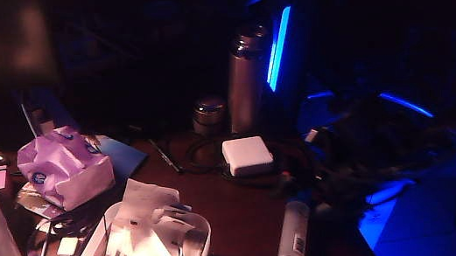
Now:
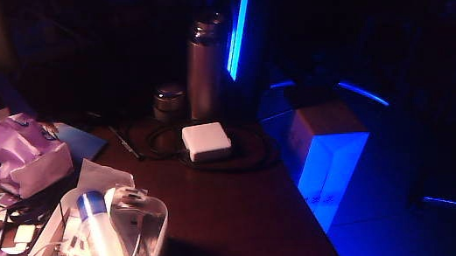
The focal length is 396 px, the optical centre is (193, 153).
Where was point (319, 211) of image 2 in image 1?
[365, 231]
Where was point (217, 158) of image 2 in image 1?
[258, 173]
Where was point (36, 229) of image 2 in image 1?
[78, 242]
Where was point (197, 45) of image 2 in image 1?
[239, 59]
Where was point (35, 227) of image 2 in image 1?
[78, 240]
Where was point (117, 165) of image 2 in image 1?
[160, 180]
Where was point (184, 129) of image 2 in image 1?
[224, 143]
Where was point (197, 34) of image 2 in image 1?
[239, 47]
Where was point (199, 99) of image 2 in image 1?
[239, 112]
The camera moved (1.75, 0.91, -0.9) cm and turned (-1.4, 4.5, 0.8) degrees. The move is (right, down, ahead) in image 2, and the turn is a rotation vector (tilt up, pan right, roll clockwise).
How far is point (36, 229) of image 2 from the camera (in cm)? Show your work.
Match in image 1: (78, 242)
Lens distortion: small
Corrected for the turn = (78, 242) rotated by (1.4, -4.5, -0.8) degrees = (45, 236)
Disparity in x = 45 − 36 = 9 px, too small to triangulate
Estimated depth ≈ 61.5 cm
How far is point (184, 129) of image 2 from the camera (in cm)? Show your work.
Match in image 1: (224, 143)
Lens distortion: small
Corrected for the turn = (224, 143) rotated by (1.4, -4.5, -0.8) degrees = (193, 133)
Disparity in x = 193 − 184 = 9 px, too small to triangulate
Estimated depth ≈ 77.2 cm
